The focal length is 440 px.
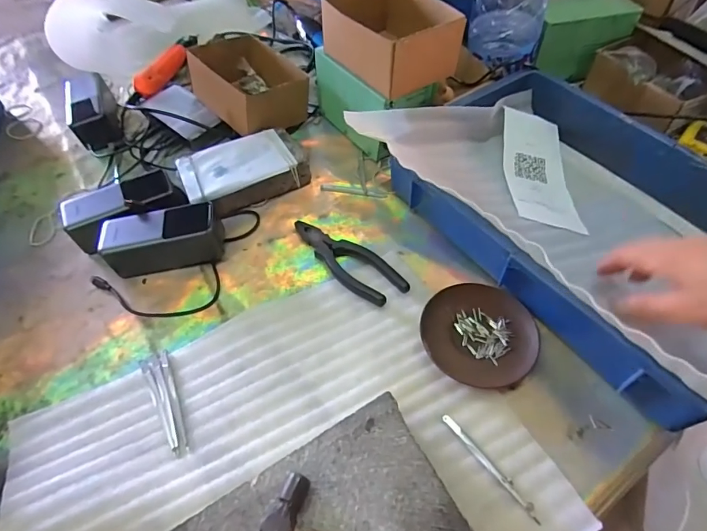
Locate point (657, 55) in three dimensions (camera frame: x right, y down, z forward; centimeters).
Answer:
(47.2, -32.6, 67.9)

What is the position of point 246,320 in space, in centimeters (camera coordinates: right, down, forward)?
(-11.8, 6.1, 48.3)

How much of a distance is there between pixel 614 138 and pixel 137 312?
634 mm

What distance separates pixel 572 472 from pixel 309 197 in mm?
425

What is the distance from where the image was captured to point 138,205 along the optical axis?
0.526 metres

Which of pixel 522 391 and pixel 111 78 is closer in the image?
pixel 522 391

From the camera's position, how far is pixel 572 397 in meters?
0.419

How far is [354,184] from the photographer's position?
60.0cm

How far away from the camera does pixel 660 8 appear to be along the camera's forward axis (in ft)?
2.334

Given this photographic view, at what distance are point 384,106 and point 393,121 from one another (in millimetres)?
30

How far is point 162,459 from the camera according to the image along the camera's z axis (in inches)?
15.79

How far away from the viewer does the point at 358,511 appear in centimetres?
32.2

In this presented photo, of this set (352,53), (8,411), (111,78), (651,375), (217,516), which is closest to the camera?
(217,516)

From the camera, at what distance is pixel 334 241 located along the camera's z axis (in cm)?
53.3

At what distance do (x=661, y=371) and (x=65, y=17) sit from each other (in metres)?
0.861

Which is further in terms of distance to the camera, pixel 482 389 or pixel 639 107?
pixel 639 107

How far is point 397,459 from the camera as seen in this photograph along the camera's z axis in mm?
341

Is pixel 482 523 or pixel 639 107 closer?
pixel 482 523

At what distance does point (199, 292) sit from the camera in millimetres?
508

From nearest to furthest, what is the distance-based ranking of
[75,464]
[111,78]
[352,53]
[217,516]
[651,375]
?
[217,516] < [651,375] < [75,464] < [352,53] < [111,78]

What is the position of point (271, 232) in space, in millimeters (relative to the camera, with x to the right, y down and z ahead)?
(-105, -42, 557)

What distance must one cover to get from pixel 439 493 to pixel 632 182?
0.496 m

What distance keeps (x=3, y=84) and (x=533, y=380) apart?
101.1 cm
